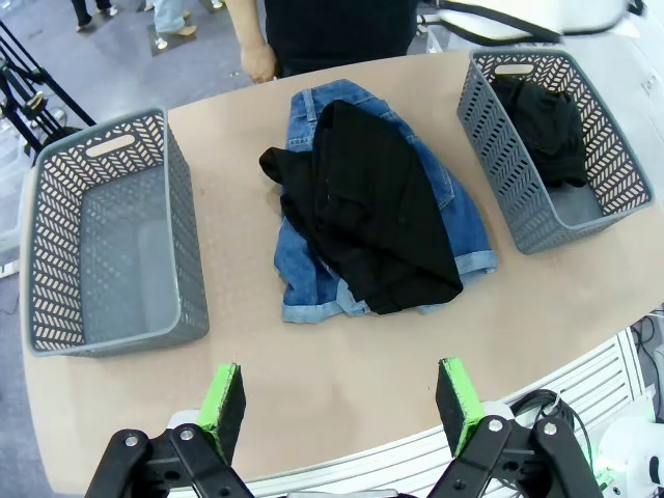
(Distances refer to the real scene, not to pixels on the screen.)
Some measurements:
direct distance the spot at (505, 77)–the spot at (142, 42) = 224.8 cm
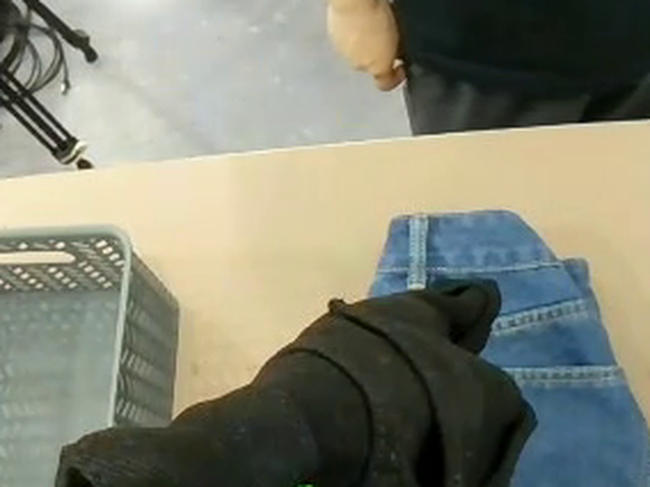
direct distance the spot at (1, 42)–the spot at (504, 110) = 153.1 cm
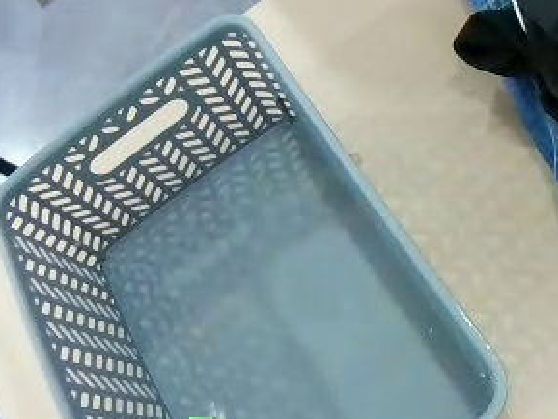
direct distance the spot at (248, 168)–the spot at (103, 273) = 14.6 cm
